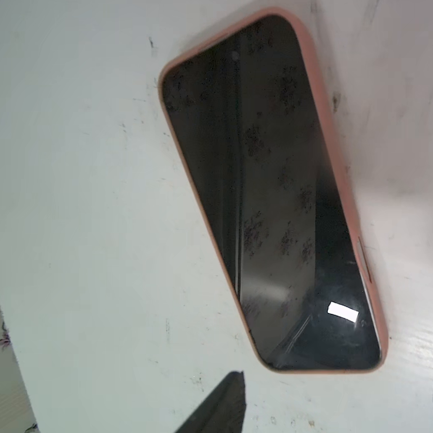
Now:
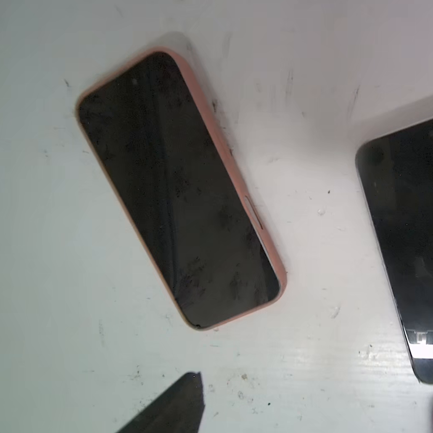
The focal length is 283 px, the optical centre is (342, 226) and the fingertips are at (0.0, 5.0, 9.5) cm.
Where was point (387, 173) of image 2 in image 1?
out of view
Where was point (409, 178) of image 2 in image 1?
out of view
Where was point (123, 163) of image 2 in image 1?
[201, 153]
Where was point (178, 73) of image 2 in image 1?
[296, 49]
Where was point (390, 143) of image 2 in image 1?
out of view
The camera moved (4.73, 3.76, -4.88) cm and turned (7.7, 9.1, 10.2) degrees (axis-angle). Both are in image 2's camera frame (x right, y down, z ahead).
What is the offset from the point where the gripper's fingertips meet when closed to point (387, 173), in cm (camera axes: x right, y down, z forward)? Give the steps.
Same point in image 1: out of view, so can't triangulate
Depth by eye ~ 15.4 cm
Right of the camera ~ 2.5 cm
Down from the camera ~ -2.7 cm
From the fingertips = (right, down, depth) - fingertips = (2.5, -2.7, 15.4) - (0.0, 5.0, 9.5) = (2.5, -7.7, 5.9) cm
Between the fingers? no
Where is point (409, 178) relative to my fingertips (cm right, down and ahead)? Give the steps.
Same point in image 1: out of view, so can't triangulate
Depth by eye ~ 15.4 cm
Right of the camera ~ 3.6 cm
Down from the camera ~ -2.4 cm
From the fingertips = (right, down, depth) - fingertips = (3.6, -2.4, 15.4) - (0.0, 5.0, 9.5) = (3.6, -7.4, 5.9) cm
Between the fingers? no
